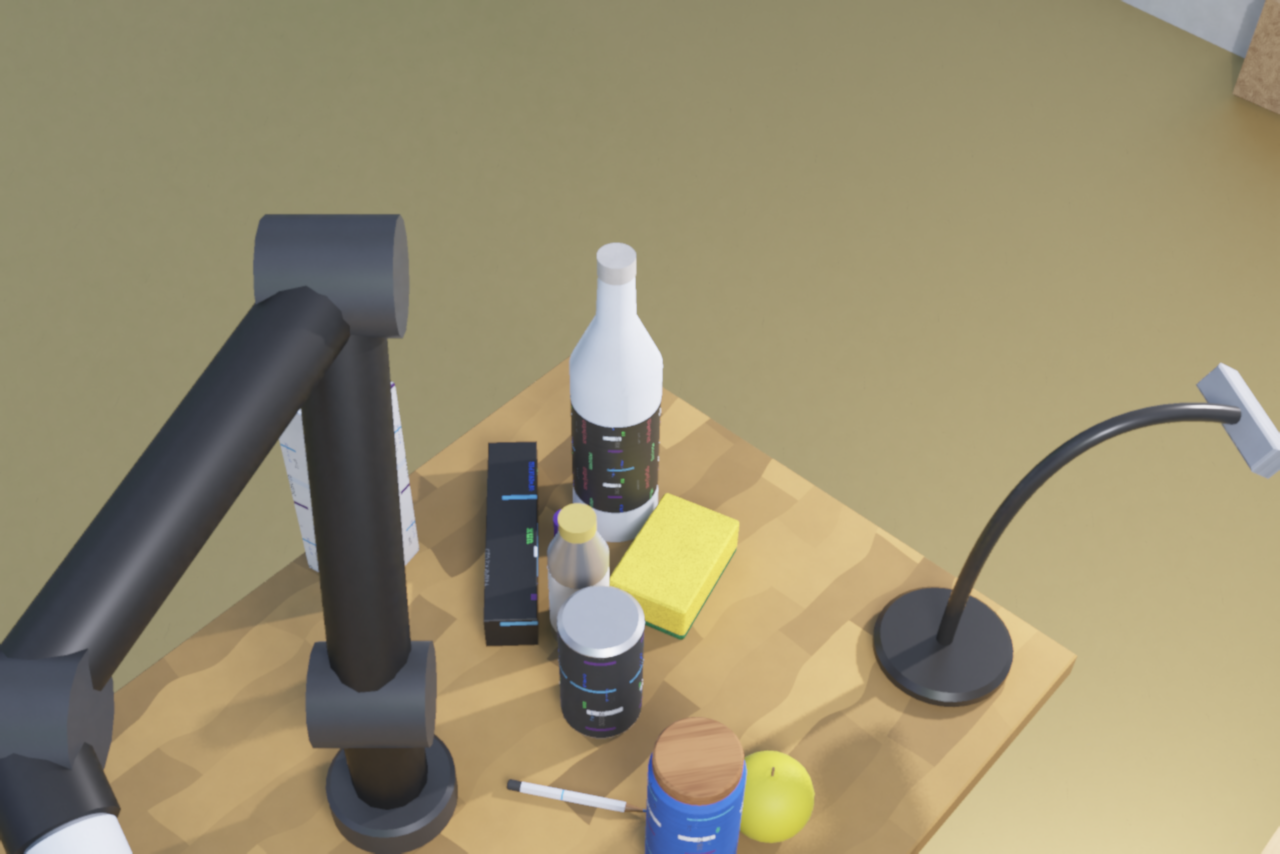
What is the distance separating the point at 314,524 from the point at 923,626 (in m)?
0.543

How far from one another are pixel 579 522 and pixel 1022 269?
1716mm

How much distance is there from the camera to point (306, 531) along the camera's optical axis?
1.284 m

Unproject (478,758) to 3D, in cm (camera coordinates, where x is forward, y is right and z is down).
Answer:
(120.0, -12.8, 26.2)

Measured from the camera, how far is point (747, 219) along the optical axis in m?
2.777

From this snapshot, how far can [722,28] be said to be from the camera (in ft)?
10.524

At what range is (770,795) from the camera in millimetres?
1115

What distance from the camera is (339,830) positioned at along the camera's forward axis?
3.765 ft

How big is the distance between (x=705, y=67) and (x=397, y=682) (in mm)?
2285

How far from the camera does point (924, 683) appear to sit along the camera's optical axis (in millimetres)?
1233

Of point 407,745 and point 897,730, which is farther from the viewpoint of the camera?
point 897,730

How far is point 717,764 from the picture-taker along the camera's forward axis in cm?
103.2

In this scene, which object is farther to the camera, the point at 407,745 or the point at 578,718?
the point at 578,718

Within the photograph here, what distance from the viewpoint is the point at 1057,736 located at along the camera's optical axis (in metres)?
2.043

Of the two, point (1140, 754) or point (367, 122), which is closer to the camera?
point (1140, 754)

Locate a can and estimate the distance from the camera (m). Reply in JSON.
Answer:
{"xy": [600, 661], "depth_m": 1.130}

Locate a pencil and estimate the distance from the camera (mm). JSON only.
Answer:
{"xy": [571, 796], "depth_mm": 1170}

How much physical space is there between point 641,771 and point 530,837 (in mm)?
102

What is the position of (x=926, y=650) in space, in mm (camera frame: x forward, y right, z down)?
(1255, 237, 185)
